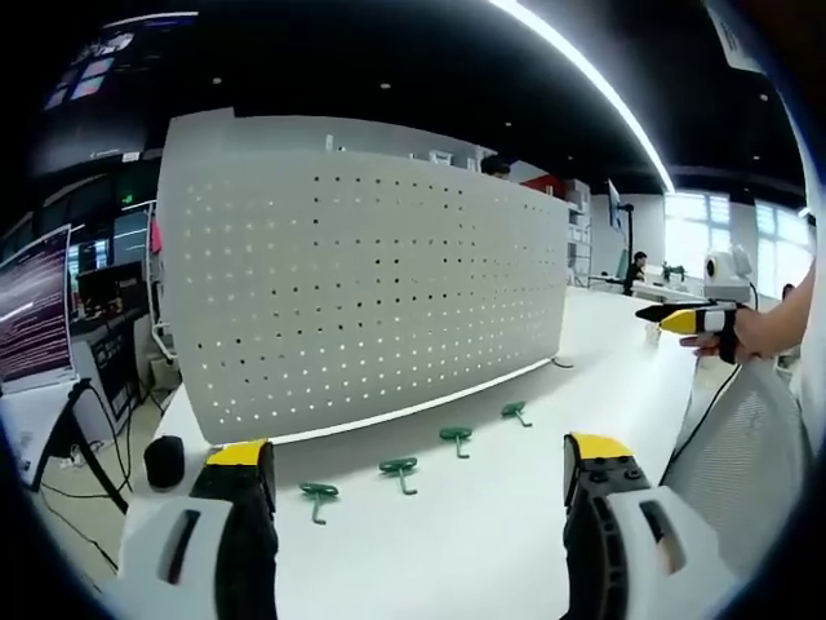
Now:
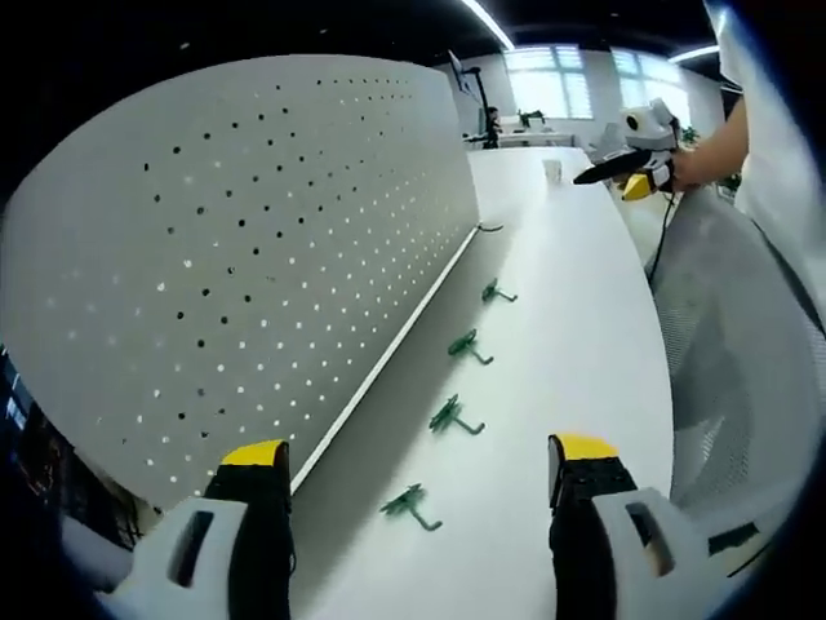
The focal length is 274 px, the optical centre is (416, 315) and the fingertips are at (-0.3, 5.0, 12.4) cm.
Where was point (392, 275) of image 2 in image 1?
[451, 354]
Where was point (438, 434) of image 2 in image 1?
[382, 477]
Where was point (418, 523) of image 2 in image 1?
[312, 513]
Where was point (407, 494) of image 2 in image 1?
[326, 492]
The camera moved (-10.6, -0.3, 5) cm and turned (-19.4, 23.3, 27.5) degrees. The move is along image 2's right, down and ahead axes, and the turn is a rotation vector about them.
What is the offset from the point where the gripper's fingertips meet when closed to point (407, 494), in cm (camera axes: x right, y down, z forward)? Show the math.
In image 1: (326, 492)
Lens distortion: significant, but it mostly cancels in the depth
With the camera's turn undone = (326, 492) rotated by (19.4, -23.3, -27.5) degrees = (290, 445)
Parallax in x = 290 - 407 = -117 px
Pixels from centre = 290 - 416 = -126 px
Depth = (focal length · move right - pixels from centre · move ahead) / parallax = (274 · (-10.6) - (-126) · 5) / (-117) = (-2904.4 - (-630)) / (-117) = -2274.4 / (-117) = 19.4 cm
Right of the camera ≈ -0.8 cm
Down from the camera ≈ 15.0 cm
From the fingertips = (right, down, depth) - fingertips = (-0.8, 15.0, 19.4) - (-0.3, 5.0, 12.4) = (-0.5, 10.0, 7.0) cm
If I closed now, would that point be between the fingertips? no
